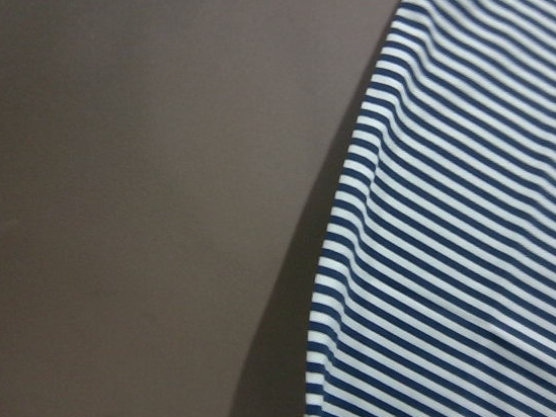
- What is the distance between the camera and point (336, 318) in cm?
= 18.1
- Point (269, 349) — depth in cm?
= 18.8
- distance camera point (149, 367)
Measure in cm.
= 18.4
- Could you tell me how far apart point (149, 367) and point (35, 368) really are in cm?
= 4.2
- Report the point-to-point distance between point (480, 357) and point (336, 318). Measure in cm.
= 7.0
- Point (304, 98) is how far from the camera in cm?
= 19.3
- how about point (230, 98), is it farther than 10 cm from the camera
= yes
